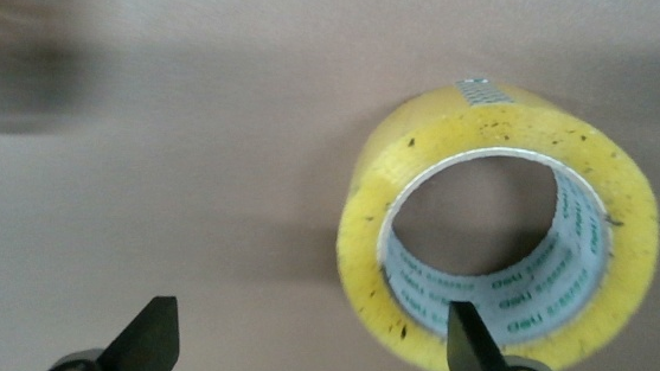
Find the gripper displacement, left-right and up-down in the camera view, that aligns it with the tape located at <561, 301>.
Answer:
Right: 0.094 metres, then up: 0.004 metres.
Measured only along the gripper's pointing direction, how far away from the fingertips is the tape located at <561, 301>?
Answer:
0.011 metres.
